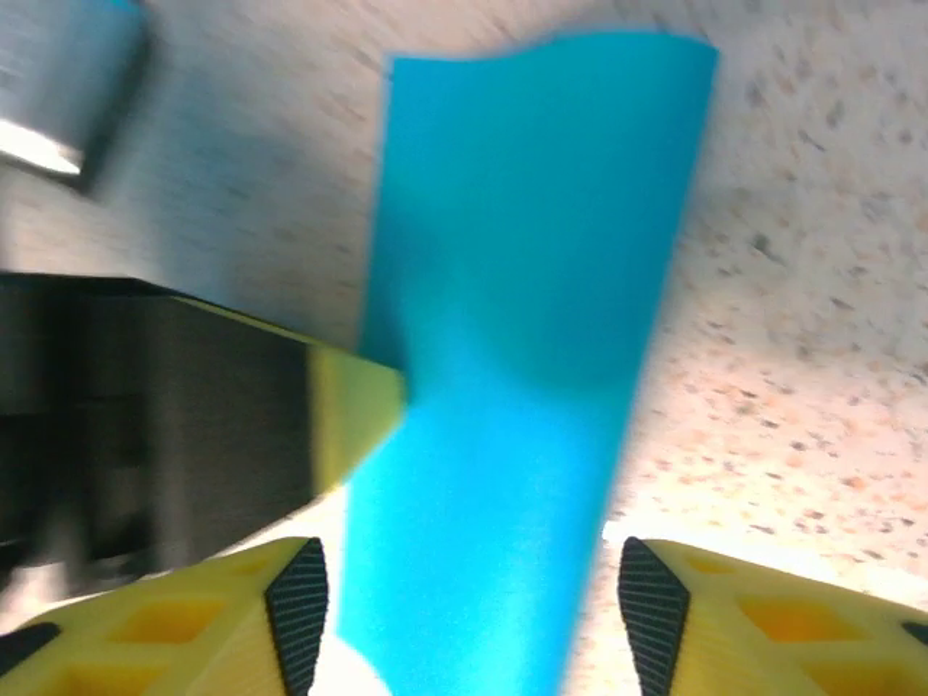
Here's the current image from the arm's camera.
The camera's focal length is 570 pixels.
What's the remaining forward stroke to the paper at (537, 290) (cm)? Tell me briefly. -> 7 cm or so.
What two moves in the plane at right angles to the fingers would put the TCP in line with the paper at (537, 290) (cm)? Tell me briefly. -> 2 cm right and 2 cm up, then it's aligned.
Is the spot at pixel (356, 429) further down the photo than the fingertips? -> No.
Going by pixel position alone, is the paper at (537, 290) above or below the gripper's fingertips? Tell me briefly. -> The paper at (537, 290) appears above the gripper's fingertips in the shot.
